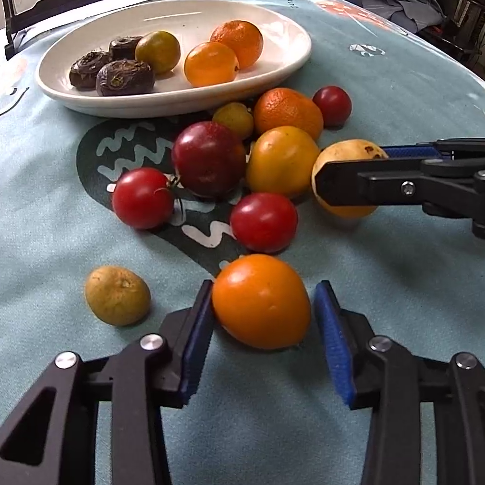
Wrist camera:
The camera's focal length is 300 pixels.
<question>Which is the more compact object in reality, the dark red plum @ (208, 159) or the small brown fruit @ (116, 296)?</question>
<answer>The small brown fruit.</answer>
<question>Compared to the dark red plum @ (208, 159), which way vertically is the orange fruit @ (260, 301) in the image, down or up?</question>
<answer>Down.</answer>
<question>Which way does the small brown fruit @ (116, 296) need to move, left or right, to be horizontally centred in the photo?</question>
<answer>Right.</answer>
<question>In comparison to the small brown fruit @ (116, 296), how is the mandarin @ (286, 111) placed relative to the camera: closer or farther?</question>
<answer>Farther.</answer>
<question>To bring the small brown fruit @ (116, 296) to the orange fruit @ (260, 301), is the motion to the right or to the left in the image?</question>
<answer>Right.</answer>
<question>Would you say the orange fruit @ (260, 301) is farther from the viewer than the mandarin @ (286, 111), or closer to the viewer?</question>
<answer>Closer.</answer>
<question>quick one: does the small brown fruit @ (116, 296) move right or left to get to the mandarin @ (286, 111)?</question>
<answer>Right.</answer>
